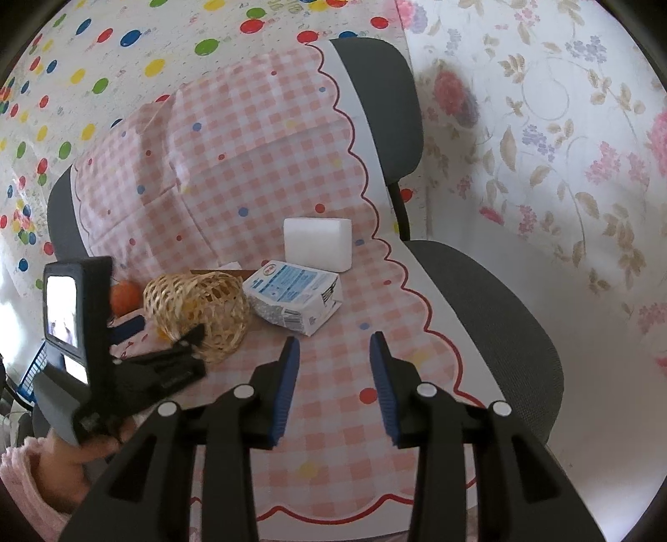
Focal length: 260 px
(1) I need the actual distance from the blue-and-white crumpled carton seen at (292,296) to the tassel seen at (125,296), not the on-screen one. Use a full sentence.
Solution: Measured in 3D, the distance from the blue-and-white crumpled carton seen at (292,296) to the tassel seen at (125,296) is 38.5 centimeters.
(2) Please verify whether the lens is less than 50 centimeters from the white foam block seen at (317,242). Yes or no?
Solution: Yes.
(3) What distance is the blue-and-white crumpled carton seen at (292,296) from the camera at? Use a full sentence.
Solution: The blue-and-white crumpled carton seen at (292,296) sits 26.4 centimeters from the camera.
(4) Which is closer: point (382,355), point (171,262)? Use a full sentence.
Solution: Point (382,355) and point (171,262) differ in depth, and the closer of them is point (382,355).
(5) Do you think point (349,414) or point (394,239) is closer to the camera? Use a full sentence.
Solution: Comparing how far point (349,414) and point (394,239) are from the camera, the nearer is point (349,414).
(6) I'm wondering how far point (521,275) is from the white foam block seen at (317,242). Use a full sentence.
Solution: Measured point to point, the white foam block seen at (317,242) and point (521,275) are 42.5 centimeters apart.
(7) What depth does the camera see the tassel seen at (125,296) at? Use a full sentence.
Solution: The depth of the tassel seen at (125,296) is 38.4 centimeters.
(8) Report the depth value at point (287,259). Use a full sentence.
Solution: The z-distance from the camera to point (287,259) is 38.3 centimeters.
